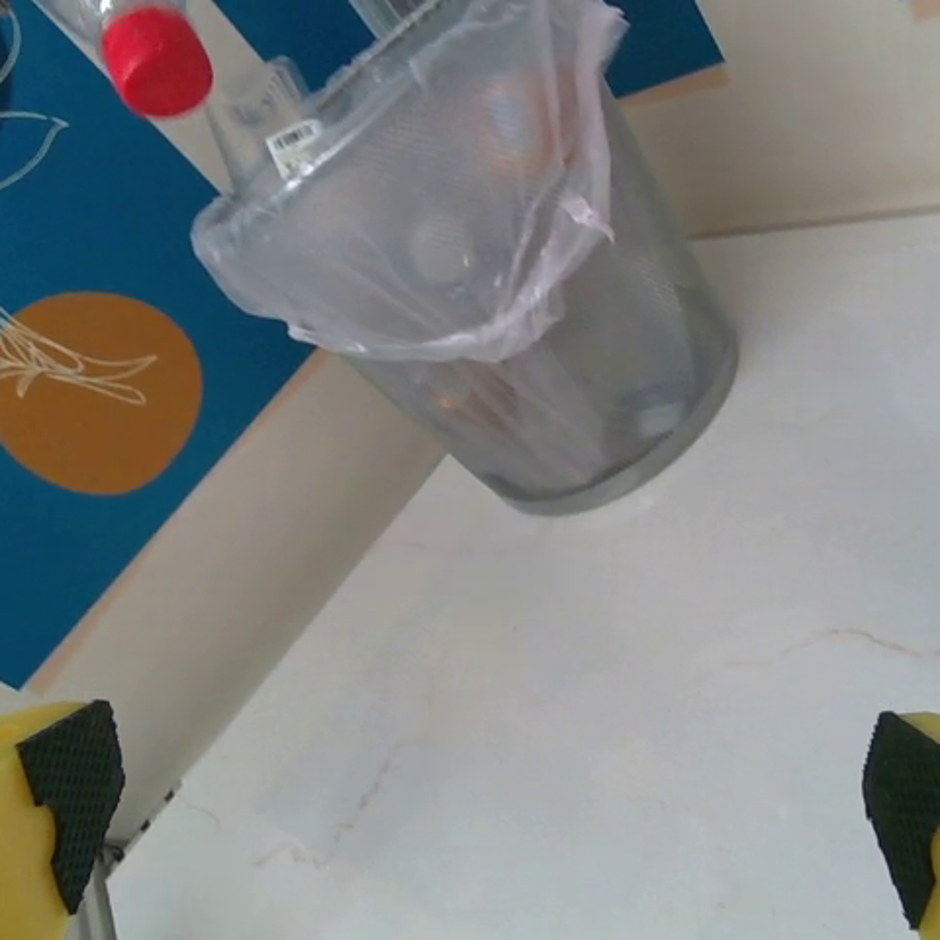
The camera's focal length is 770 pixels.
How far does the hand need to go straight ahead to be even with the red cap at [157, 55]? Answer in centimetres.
20.4 centimetres.
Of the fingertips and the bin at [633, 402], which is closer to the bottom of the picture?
The fingertips.
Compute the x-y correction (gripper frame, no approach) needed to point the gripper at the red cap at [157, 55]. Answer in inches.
4.2 inches to the left; 3.2 inches up.
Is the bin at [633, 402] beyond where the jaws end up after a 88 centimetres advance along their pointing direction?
Nope.
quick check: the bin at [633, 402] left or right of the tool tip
Right.
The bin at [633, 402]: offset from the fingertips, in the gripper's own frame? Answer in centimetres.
8.7 centimetres to the right; 10.1 centimetres down; 36.8 centimetres forward.
